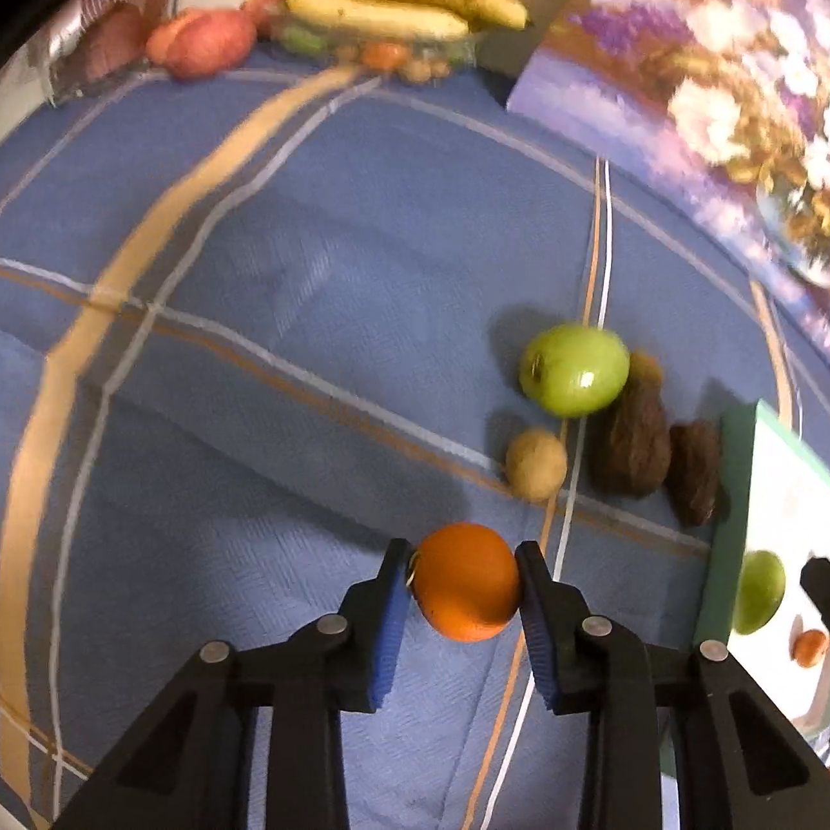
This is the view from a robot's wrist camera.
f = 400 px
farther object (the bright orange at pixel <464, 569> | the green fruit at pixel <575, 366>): The green fruit
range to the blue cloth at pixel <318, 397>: 14.3cm
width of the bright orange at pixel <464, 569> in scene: 2.9cm
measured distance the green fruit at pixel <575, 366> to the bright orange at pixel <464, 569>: 9.1cm
